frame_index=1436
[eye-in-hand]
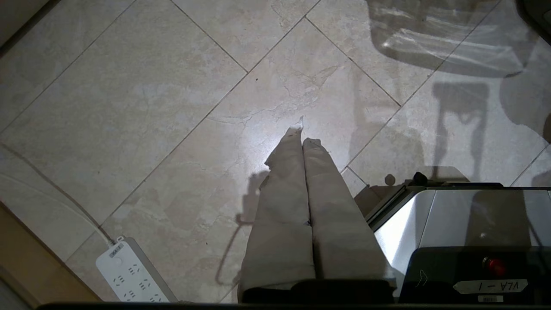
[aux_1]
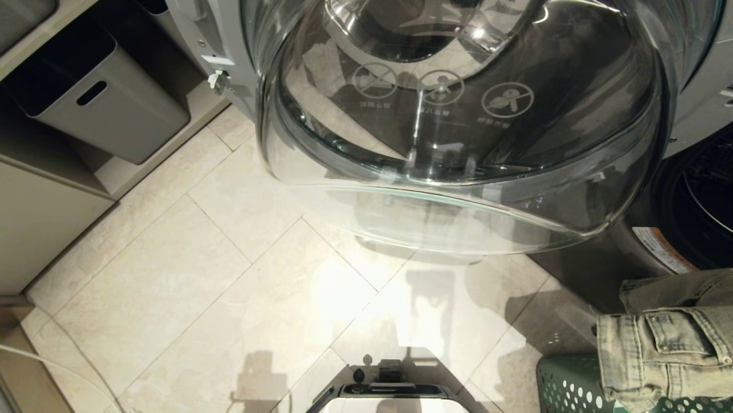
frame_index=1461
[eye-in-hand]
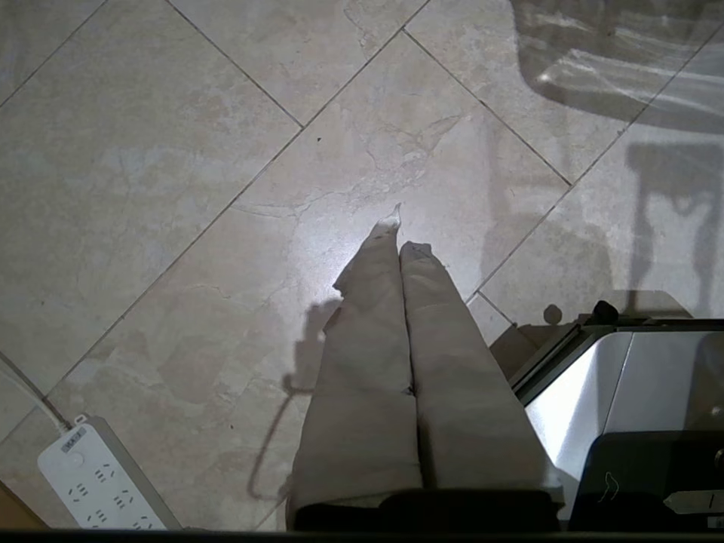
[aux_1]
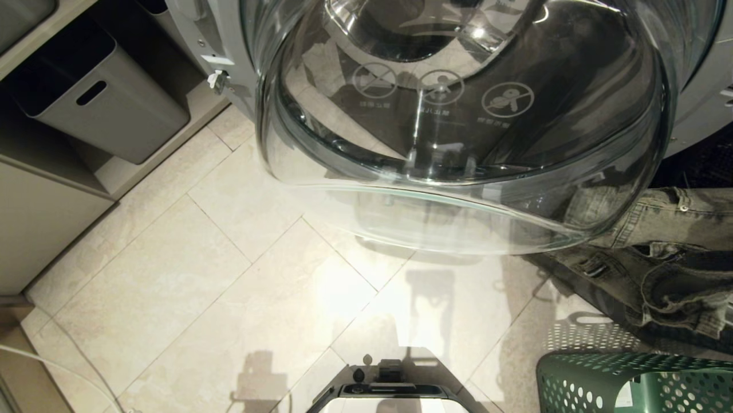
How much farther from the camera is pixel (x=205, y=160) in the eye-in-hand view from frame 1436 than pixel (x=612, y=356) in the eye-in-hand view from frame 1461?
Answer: 25.5 centimeters
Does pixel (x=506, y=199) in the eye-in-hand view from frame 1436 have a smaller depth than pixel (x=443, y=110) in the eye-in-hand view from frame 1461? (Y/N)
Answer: Y
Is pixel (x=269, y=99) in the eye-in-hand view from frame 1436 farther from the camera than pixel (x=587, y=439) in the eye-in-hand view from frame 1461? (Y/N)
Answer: Y
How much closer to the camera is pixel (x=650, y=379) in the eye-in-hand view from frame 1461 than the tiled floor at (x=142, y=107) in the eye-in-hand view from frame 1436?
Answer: 25.8 centimeters
